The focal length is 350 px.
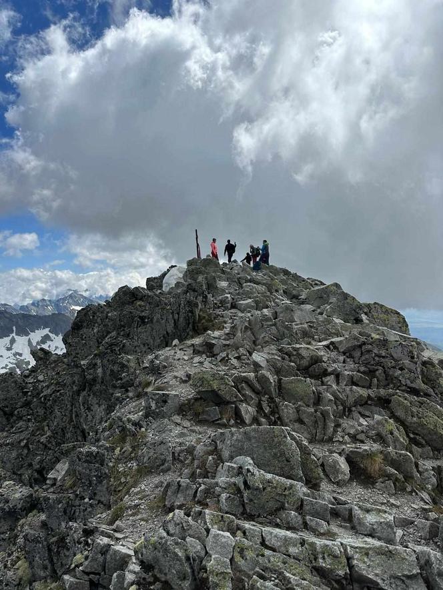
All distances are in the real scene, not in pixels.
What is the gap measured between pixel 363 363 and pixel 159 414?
47.1ft

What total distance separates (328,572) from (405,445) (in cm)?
1161

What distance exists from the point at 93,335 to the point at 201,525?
115 feet

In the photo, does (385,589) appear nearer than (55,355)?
Yes

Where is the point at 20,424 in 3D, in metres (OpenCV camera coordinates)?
(-21.07, 13.56, 36.72)

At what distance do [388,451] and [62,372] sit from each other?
36185 mm

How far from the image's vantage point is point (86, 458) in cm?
1670

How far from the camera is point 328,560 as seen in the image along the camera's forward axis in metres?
9.11

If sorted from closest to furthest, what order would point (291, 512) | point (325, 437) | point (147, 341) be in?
point (291, 512)
point (325, 437)
point (147, 341)

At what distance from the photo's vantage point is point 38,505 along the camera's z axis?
22.7 meters

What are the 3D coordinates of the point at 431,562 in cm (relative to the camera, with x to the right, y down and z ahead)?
(540, 689, 902)

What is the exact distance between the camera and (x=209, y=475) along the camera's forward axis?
13.0 meters

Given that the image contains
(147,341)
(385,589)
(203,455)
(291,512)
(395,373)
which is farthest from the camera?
(147,341)

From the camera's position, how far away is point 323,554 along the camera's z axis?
9.24m

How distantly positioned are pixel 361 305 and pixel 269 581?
36.1m

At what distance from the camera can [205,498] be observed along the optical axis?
38.0 feet

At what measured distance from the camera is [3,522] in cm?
2220

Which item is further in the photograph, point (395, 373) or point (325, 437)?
point (395, 373)

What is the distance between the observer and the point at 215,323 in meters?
30.3

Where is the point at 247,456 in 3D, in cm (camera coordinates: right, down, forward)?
(98, 601, 1305)

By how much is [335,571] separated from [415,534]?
4275mm

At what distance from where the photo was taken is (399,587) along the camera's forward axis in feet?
28.8

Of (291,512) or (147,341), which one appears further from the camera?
(147,341)
